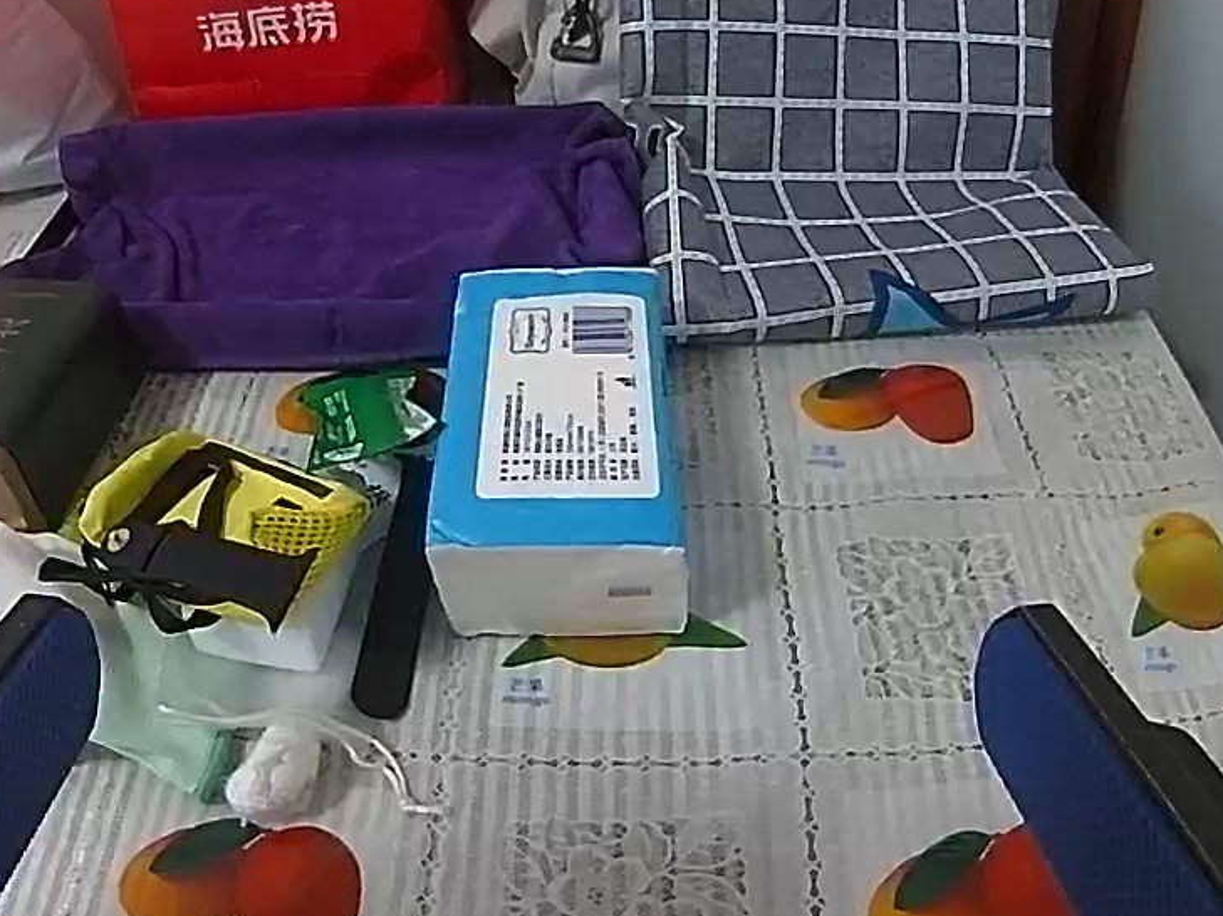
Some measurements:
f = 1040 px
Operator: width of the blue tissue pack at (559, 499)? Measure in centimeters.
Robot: 8.6
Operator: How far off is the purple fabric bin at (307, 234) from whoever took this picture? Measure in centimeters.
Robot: 59.7
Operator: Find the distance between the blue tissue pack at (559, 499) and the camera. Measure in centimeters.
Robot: 35.4
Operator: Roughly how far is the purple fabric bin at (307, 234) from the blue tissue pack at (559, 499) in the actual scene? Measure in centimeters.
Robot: 30.2
